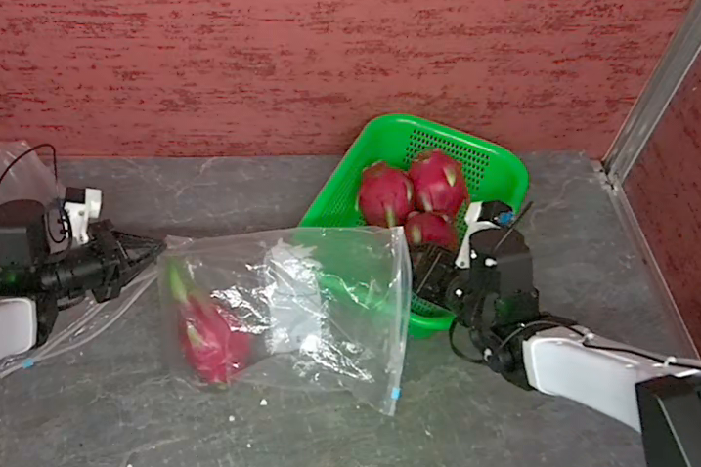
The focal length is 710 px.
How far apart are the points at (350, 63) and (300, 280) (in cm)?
41.7
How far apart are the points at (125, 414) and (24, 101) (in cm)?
55.4
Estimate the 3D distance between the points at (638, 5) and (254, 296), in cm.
71.2
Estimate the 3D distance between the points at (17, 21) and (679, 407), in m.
0.958
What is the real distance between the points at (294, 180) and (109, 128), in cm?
33.1
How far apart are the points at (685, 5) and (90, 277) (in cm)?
93.0
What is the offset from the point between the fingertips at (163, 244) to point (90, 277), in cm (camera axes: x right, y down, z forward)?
-8.0, 3.9, -7.6
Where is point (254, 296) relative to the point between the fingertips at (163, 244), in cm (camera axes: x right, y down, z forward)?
12.0, 6.2, -6.5
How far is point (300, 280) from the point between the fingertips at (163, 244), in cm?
19.8
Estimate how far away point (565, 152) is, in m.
1.255
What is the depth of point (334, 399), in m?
0.946
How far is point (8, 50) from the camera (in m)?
1.091
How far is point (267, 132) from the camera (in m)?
1.222
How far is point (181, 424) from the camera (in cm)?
93.2
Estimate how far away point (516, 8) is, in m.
1.026
